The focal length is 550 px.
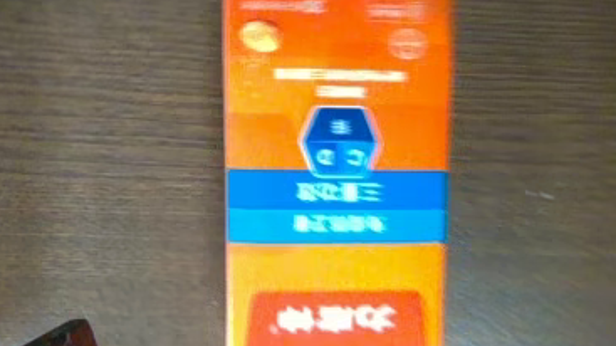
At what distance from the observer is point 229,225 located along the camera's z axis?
0.558 ft

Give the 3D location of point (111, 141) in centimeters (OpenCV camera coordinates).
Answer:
(-7.0, -1.1, 20.3)

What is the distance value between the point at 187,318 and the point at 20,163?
0.268 feet

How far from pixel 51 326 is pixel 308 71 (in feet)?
0.45

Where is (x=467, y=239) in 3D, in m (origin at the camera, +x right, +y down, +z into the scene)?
(0.061, 0.025, 0.205)

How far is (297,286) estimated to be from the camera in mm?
172

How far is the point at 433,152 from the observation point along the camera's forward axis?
167 millimetres

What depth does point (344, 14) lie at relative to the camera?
162 mm

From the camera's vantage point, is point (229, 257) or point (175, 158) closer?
point (229, 257)

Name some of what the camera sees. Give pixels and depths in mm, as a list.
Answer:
- orange box (334, 170): 167 mm

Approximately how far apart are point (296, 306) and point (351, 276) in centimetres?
2.0

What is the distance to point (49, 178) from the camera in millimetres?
205

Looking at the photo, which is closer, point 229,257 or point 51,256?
point 229,257

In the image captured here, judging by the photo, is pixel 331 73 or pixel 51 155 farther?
pixel 51 155

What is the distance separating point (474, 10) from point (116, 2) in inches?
5.11

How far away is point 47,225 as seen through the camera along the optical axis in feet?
0.68

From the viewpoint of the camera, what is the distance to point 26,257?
8.23 inches

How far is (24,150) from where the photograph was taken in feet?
0.67
